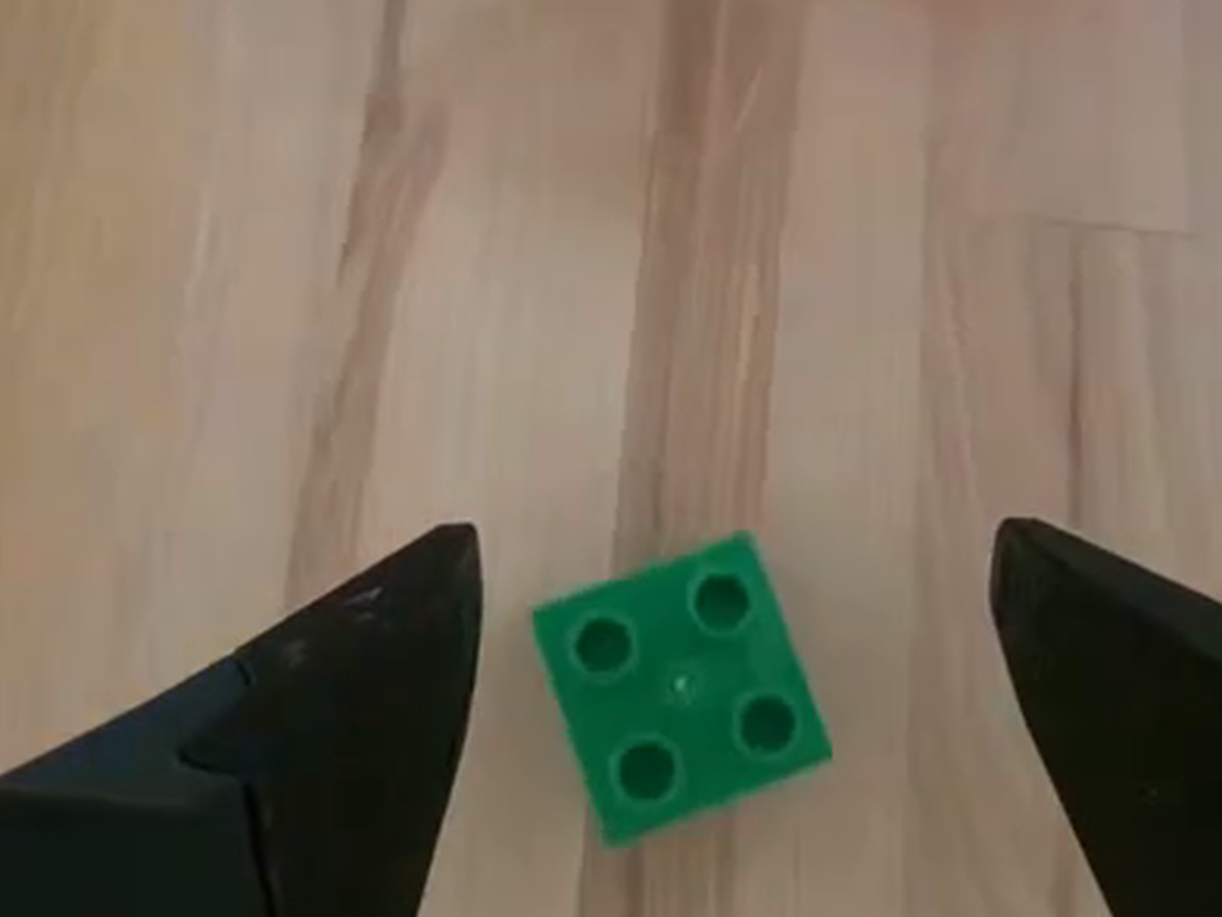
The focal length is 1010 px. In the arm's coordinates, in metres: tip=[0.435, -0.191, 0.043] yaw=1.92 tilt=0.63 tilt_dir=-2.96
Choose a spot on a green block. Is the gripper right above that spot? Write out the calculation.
Green block: pixel (681, 687)
Where the gripper would land: (707, 593)
Gap right in the image ≈ -0.003 m
Gap up in the image ≈ -0.012 m
Image right, in the arm's axes = (cos(yaw), sin(yaw)) = (cos(1.92), sin(1.92)) = (-0.342, 0.940)
Image up, in the arm's axes = (-sin(yaw), cos(yaw)) = (-0.940, -0.342)
Move = gap right × image right + gap up × image up = -0.003 × (-0.342, 0.940) + (-0.012) × (-0.940, -0.342) = (0.012, 0.001) m
Target = tip + move = (0.435, -0.191) + (0.012, 0.001) = (0.447, -0.190) m
Length of the move = √(0.012² + 0.001²) = 0.012 m
Lined up (within 0.02 m)? 0.012 < 0.02, so yes
